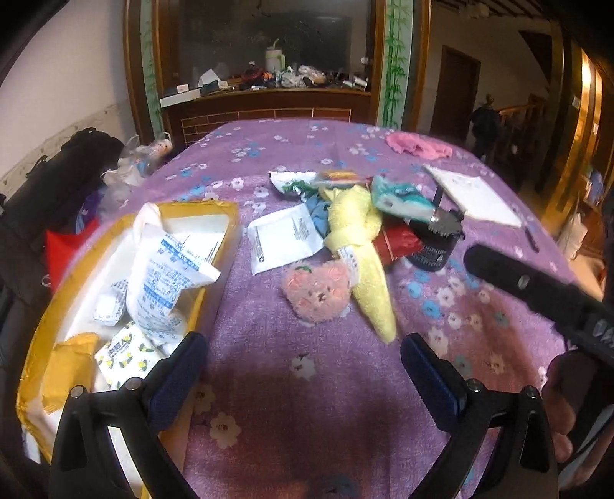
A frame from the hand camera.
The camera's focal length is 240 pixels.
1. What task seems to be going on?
A gripper seems to be sorting small items between a cluttered tabletop and a yellow-edged bin.
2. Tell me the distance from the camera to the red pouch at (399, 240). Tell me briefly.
The depth of the red pouch at (399, 240) is 211 millimeters.
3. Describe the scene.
A table with a purple floral cover holds a pile of soft items and packets, with a yellow-edged bin of packages at the left. Dark gripper fingers reach in from the bottom, and a black bar-shaped object juts in from the right. Behind the table is a cluttered wooden counter in a room with pale walls.
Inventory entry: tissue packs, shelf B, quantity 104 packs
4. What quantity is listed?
The listed quantity is 104 packs.
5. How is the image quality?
Somewhat soft, with uneven indoor light
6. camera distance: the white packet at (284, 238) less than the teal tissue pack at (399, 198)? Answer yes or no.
no
